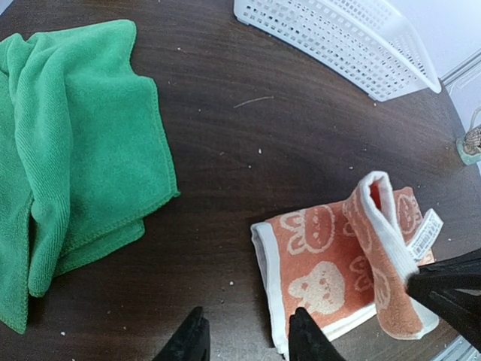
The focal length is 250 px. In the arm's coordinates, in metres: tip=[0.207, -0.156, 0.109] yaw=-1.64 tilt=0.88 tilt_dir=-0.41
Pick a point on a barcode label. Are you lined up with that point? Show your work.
Barcode label: pixel (426, 235)
Where the gripper would land if lowered straight down: (199, 301)
Offset right in the image ≈ 0.109 m
Offset up in the image ≈ 0.036 m
Image right, in the arm's axes = (cos(yaw), sin(yaw)) = (cos(-1.64), sin(-1.64)) = (-0.069, -0.998)
Image up, in the arm's axes = (-sin(yaw), cos(yaw)) = (0.998, -0.069)
Move = offset right × image right + offset up × image up = 0.109 × (-0.069, -0.998) + 0.036 × (0.998, -0.069) = (0.028, -0.111) m
Goal = tip + move = (0.207, -0.156) + (0.028, -0.111) = (0.235, -0.267) m
Distance to move = √(0.028² + (-0.111)²) = 0.114 m
Lined up (within 0.02 m)? 0.114 ≥ 0.02, so no
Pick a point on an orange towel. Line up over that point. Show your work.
Orange towel: pixel (319, 253)
Where the gripper would land if lowered straight down: (199, 301)
Offset right in the image ≈ 0.103 m
Offset up in the image ≈ 0.041 m
Image right, in the arm's axes = (cos(yaw), sin(yaw)) = (cos(-1.64), sin(-1.64)) = (-0.069, -0.998)
Image up, in the arm's axes = (-sin(yaw), cos(yaw)) = (0.998, -0.069)
Move = offset right × image right + offset up × image up = 0.103 × (-0.069, -0.998) + 0.041 × (0.998, -0.069) = (0.034, -0.106) m
Goal = tip + move = (0.207, -0.156) + (0.034, -0.106) = (0.241, -0.262) m
Distance to move = √(0.034² + (-0.106)²) = 0.111 m
Lined up already (within 0.02 m)? 0.111 ≥ 0.02, so no
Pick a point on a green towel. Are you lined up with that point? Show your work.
Green towel: pixel (87, 165)
Where the gripper would land if lowered straight down: (199, 301)
Offset right in the image ≈ -0.102 m
Offset up in the image ≈ 0.093 m
Image right, in the arm's axes = (cos(yaw), sin(yaw)) = (cos(-1.64), sin(-1.64)) = (-0.069, -0.998)
Image up, in the arm's axes = (-sin(yaw), cos(yaw)) = (0.998, -0.069)
Move = offset right × image right + offset up × image up = -0.102 × (-0.069, -0.998) + 0.093 × (0.998, -0.069) = (0.100, 0.095) m
Goal = tip + move = (0.207, -0.156) + (0.100, 0.095) = (0.307, -0.061) m
Distance to move = √(0.100² + 0.095²) = 0.138 m
Lined up (within 0.02 m)? 0.138 ≥ 0.02, so no
